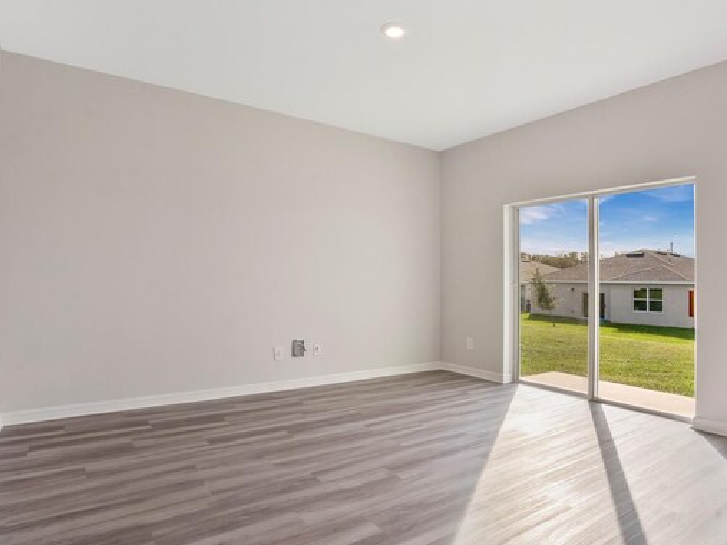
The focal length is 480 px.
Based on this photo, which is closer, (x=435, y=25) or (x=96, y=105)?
(x=435, y=25)

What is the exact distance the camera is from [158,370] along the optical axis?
4.15 metres

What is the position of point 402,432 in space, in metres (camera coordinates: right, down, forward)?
(0.28, 1.15, 3.48)

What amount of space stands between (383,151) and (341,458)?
3.60 meters

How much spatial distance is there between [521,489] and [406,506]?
0.65m

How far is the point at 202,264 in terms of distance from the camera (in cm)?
435

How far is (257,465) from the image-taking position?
2.89m

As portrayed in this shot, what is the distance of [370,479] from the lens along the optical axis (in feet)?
8.78

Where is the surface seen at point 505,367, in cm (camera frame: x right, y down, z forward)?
(154, 103, 517)

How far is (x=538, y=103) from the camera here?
170 inches

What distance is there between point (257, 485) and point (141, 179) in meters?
2.72

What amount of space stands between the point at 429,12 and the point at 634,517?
2.93 meters

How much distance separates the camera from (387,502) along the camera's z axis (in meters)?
2.40

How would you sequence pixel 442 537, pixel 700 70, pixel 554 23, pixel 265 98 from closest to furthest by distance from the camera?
1. pixel 442 537
2. pixel 554 23
3. pixel 700 70
4. pixel 265 98

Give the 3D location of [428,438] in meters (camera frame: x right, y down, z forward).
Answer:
(0.45, 1.15, 3.35)

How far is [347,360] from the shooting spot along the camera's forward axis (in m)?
5.22

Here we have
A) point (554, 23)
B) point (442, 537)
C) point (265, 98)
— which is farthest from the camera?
point (265, 98)

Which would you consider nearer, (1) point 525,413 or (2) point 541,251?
(1) point 525,413

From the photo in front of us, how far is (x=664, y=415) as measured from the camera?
12.5 ft

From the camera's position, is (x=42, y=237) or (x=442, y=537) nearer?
(x=442, y=537)

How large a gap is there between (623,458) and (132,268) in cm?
387

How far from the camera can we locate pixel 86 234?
386 cm

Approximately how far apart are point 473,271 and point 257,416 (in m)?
2.92
